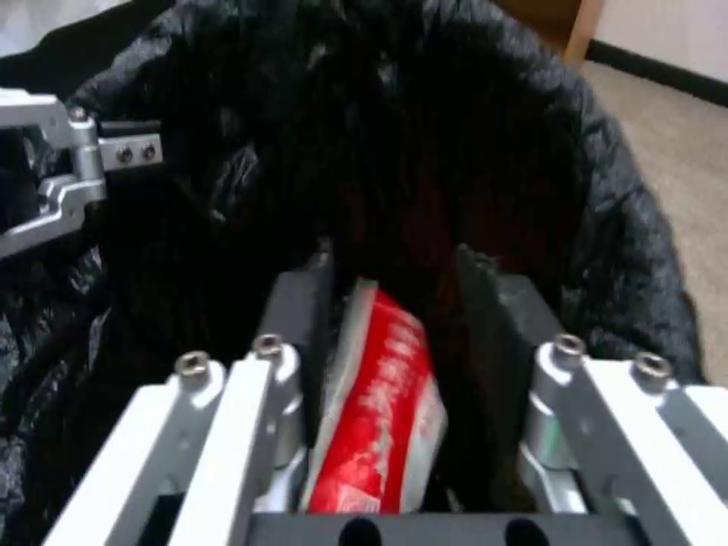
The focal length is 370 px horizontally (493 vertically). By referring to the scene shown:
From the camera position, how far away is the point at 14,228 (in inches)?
5.30

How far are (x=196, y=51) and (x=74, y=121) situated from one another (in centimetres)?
5.9

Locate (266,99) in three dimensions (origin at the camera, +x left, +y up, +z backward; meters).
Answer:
(0.054, 0.072, -0.201)

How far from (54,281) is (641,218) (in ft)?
0.769

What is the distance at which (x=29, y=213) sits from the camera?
0.458 ft

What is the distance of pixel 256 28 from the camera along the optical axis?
18.6cm

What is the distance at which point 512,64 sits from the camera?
16.0 cm

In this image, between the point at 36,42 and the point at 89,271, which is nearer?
the point at 89,271

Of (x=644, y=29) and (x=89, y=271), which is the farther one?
(x=644, y=29)

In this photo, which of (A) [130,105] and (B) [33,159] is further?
(A) [130,105]

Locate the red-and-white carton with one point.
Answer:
[380,409]

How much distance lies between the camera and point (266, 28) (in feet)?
0.614

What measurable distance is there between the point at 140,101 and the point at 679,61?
144.5cm

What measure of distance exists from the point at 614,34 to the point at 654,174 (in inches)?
19.44

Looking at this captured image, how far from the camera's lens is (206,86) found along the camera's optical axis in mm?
189

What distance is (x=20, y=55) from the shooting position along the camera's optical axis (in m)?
0.446

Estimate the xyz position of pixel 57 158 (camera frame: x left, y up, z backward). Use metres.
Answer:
(0.125, 0.035, -0.149)

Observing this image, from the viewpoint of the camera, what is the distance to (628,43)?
1144 millimetres
